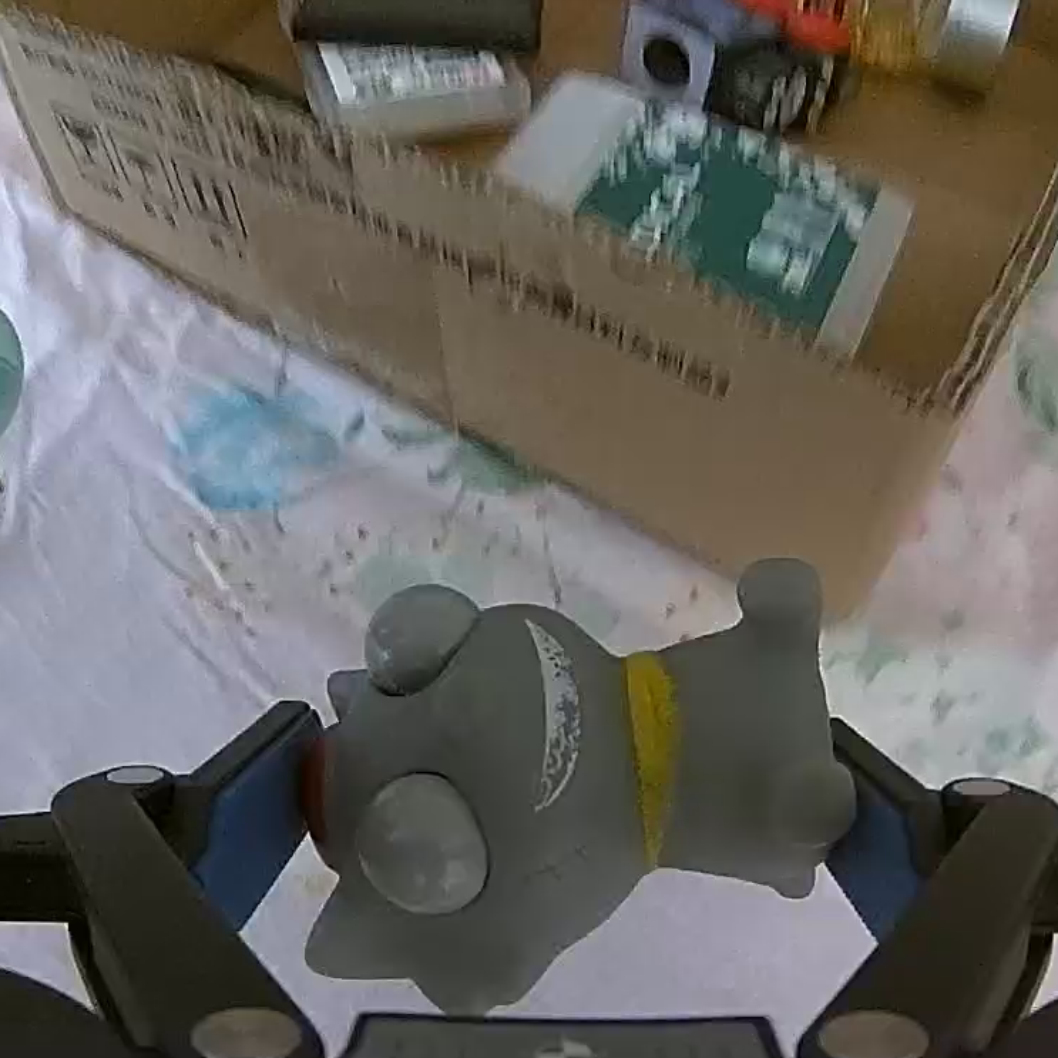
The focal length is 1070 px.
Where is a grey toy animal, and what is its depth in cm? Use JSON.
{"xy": [507, 769], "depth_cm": 10.8}
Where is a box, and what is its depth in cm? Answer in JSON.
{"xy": [151, 69], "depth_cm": 19.9}
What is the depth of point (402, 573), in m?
0.226
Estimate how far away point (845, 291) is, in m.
0.196
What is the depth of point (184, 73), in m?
0.195
